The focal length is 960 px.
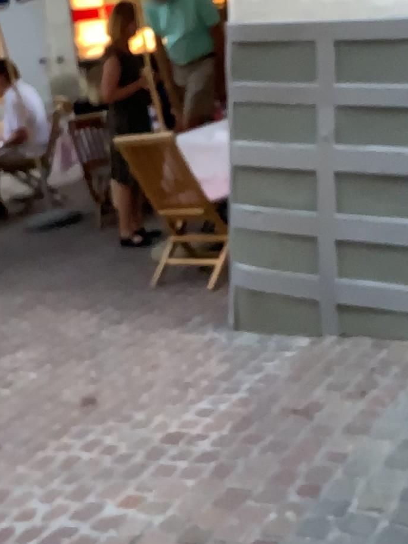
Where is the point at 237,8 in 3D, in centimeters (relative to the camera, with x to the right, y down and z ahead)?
(15, -113, 407)

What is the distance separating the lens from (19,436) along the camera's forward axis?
3.80 metres

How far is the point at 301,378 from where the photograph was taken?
3.69 meters

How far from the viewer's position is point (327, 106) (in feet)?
12.7

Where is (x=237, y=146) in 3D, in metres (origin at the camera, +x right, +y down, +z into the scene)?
(0.15, -0.55, 4.22)

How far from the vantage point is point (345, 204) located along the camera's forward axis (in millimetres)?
3957

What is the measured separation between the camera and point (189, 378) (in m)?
3.99

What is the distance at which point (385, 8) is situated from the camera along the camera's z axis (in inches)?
143

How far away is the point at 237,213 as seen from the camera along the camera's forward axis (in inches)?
169

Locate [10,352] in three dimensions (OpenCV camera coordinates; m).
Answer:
(-0.95, 0.39, 4.84)

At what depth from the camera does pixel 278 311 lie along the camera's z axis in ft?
14.2

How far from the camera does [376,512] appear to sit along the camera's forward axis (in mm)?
2692
